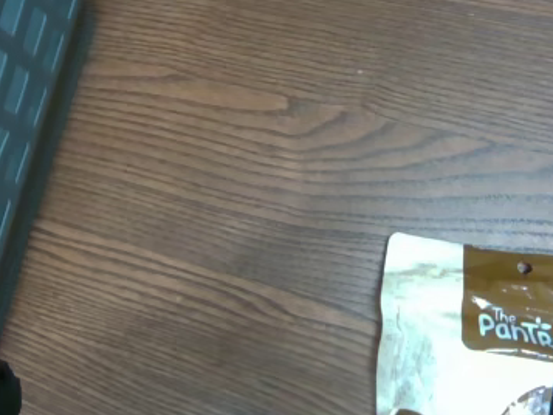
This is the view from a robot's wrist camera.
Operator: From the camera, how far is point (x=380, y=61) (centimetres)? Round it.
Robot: 33 centimetres.
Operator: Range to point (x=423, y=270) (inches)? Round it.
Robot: Approximately 12 inches.
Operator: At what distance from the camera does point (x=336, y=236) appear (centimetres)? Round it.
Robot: Point (x=336, y=236) sits about 31 centimetres away.
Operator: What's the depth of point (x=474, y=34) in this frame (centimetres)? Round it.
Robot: Point (x=474, y=34) sits about 33 centimetres away.
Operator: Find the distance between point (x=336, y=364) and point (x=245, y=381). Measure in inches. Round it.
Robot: Close to 2 inches.
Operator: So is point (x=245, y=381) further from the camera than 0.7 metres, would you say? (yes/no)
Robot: no
